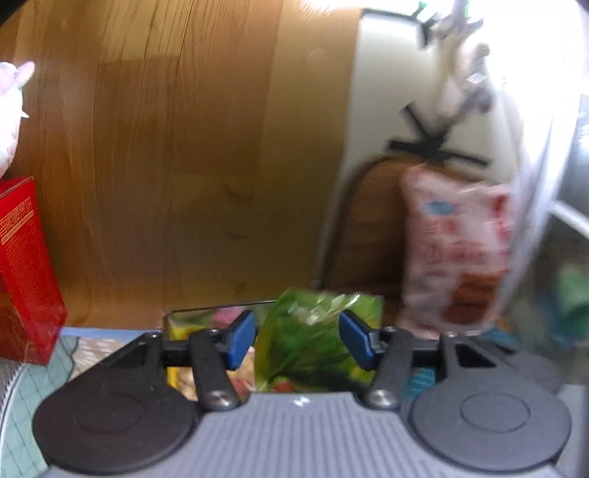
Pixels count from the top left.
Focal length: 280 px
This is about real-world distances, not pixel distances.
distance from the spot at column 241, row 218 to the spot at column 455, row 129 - 312 millimetres
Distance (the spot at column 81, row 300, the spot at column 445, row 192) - 503 millimetres
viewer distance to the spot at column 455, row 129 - 310 millimetres
